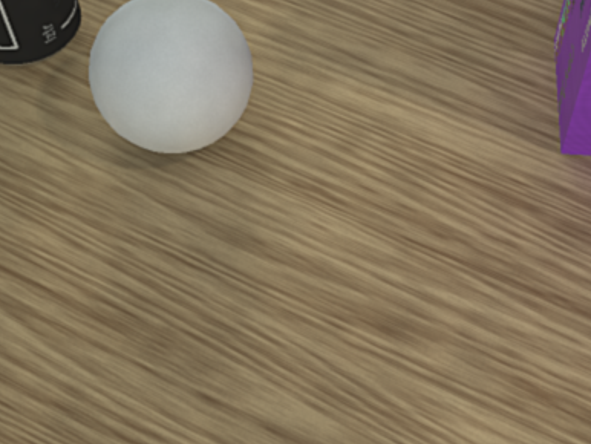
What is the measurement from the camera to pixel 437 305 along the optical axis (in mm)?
402

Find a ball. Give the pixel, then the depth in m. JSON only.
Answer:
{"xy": [170, 72], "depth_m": 0.395}

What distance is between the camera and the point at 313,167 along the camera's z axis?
44.0 centimetres

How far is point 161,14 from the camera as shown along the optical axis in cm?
40.0

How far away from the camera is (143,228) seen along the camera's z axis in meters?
0.427
